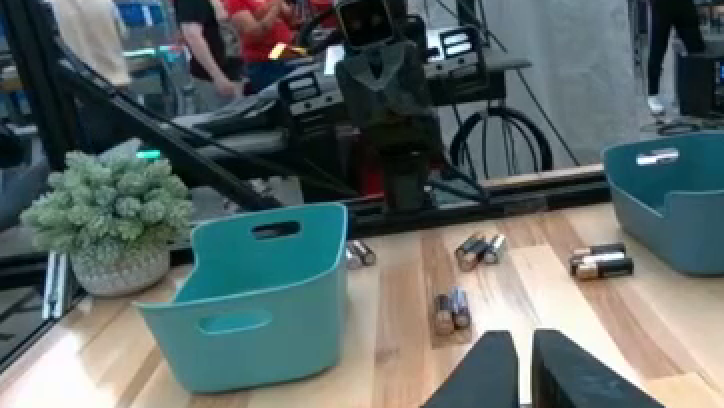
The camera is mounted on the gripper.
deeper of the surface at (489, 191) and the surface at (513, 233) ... The surface at (489, 191).
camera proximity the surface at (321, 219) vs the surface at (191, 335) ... The surface at (191, 335).
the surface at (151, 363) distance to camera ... 19.9 inches.
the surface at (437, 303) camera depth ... 19.6 inches.
